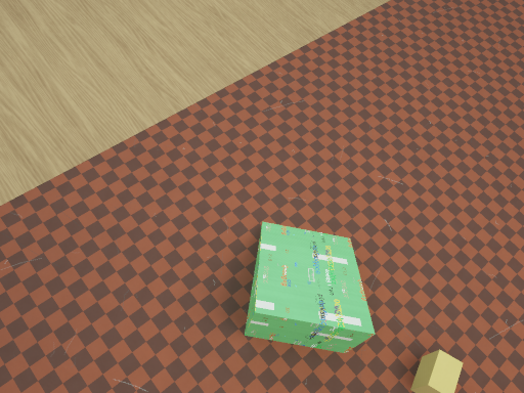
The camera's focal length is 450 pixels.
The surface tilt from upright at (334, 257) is 56 deg.
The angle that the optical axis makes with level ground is 60 deg.
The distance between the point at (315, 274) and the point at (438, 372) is 0.11 meters.
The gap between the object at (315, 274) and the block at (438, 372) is 0.05 meters.
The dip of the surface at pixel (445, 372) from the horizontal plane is 0 deg.
